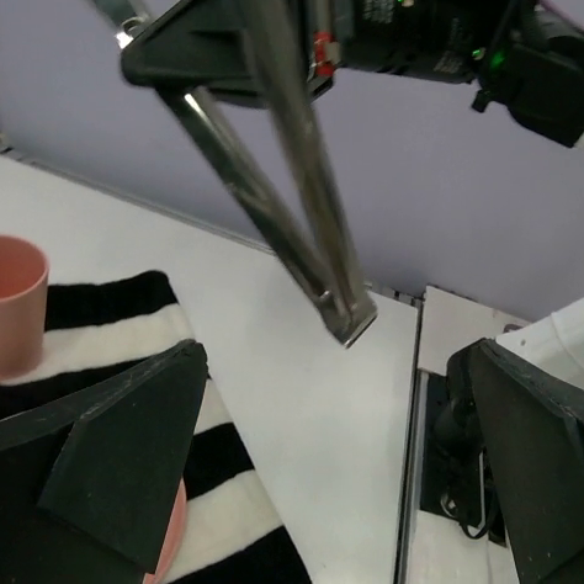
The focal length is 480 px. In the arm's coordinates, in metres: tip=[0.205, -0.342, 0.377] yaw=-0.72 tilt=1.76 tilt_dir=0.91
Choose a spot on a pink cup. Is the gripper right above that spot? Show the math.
Pink cup: at (0, 302)
Spot straight below the gripper: below the image
Offset right in the image ≈ -0.231 m
Offset up in the image ≈ 0.194 m
Image right, in the arm's axes = (cos(yaw), sin(yaw)) = (cos(-0.72), sin(-0.72)) = (0.752, -0.659)
Image up, in the arm's axes = (-sin(yaw), cos(yaw)) = (0.659, 0.752)
Move = offset right × image right + offset up × image up = -0.231 × (0.752, -0.659) + 0.194 × (0.659, 0.752) = (-0.046, 0.298) m
New position = tip + move = (0.205, -0.342) + (-0.046, 0.298) = (0.159, -0.044) m
Distance to move = √((-0.046)² + 0.298²) = 0.302 m
Lined up (within 0.02 m)? 0.302 ≥ 0.02, so no
